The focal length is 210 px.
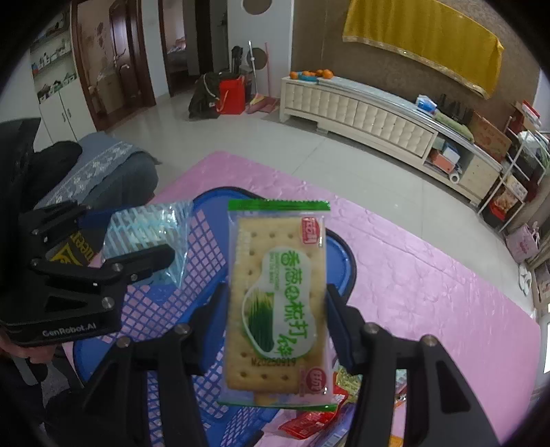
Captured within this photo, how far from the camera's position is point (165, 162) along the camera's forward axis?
3.930 ft

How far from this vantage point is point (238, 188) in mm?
222

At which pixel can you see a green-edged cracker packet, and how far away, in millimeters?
(276, 303), 97 millimeters

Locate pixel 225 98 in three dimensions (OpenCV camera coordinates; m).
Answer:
(-0.421, -1.120, 1.452)

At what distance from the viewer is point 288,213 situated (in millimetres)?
117

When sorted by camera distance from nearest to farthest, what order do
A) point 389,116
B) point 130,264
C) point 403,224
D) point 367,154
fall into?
point 130,264, point 403,224, point 389,116, point 367,154

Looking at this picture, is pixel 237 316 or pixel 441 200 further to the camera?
pixel 441 200

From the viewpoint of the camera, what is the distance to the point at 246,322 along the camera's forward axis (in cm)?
9.3

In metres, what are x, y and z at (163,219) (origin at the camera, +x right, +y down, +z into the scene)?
(-0.081, -0.010, 0.136)

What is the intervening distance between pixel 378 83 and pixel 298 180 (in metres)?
1.45

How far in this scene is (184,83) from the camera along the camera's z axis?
8.203ft

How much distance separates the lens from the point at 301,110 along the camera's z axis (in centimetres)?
134.5

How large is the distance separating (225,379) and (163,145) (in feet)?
5.51

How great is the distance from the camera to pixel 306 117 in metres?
1.38

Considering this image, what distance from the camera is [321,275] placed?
10.2cm

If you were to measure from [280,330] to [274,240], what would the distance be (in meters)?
0.05

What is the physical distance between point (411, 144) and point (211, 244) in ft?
4.64
